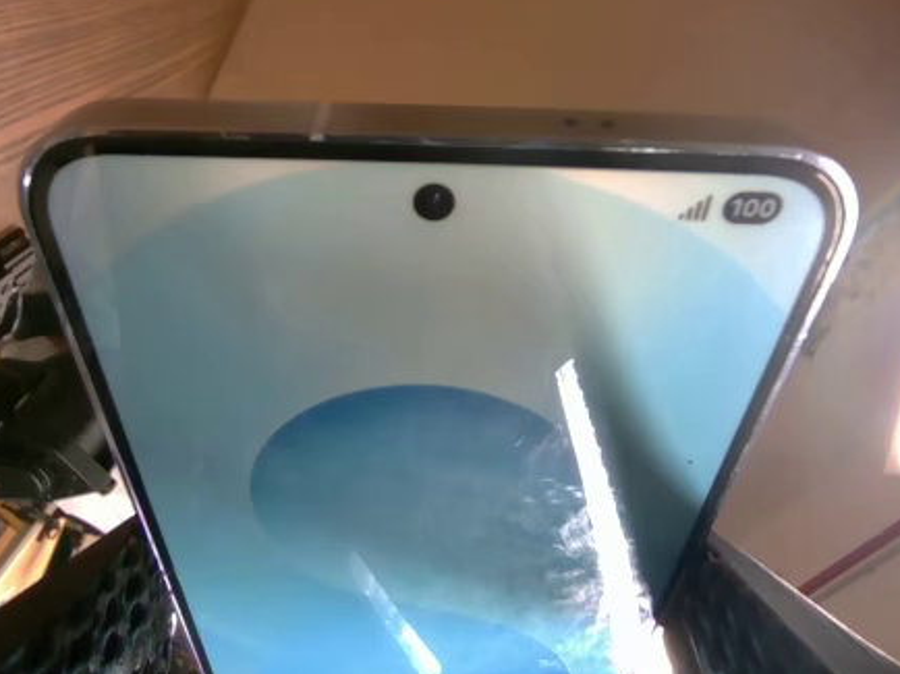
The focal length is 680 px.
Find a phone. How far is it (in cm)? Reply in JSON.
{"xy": [434, 318], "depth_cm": 6.8}
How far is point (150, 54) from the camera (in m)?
0.607
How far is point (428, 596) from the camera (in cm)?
9.0
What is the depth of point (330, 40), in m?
0.809
